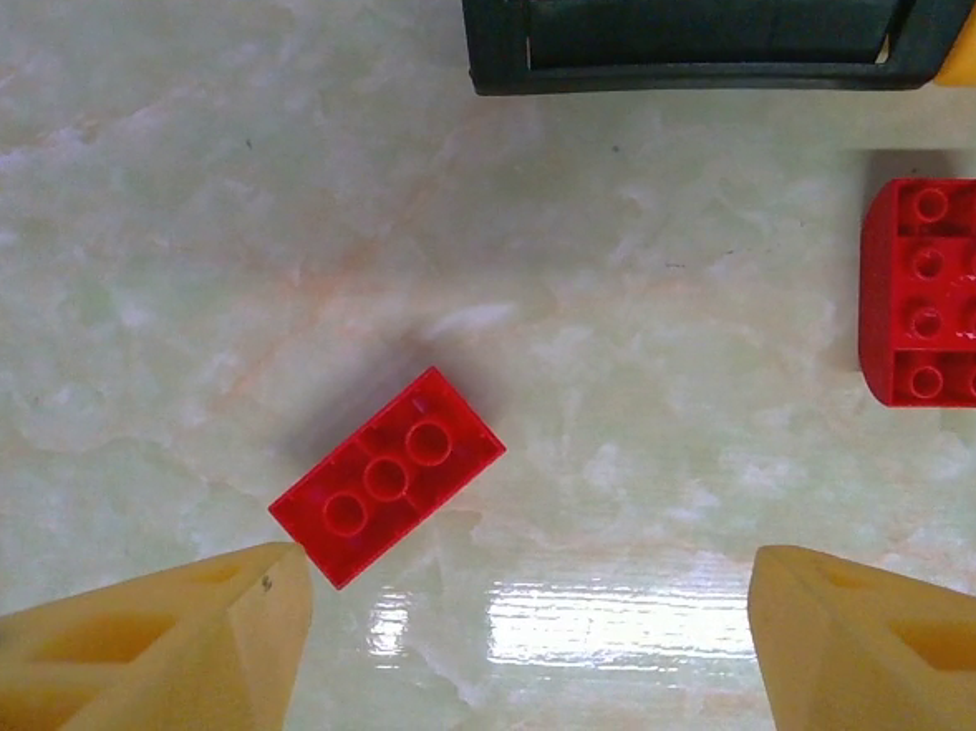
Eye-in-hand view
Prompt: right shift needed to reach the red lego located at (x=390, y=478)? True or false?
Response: False.

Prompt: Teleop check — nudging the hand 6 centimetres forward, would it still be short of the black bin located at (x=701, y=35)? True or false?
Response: True.

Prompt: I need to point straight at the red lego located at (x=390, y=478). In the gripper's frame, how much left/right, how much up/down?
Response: 4.0 centimetres left / 5.6 centimetres down.

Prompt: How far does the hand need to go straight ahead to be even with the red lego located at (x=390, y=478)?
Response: ~7.4 centimetres.

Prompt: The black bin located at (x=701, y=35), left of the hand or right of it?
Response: Right.

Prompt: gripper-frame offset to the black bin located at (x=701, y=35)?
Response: 4.2 centimetres right / 5.8 centimetres up / 10.9 centimetres forward.

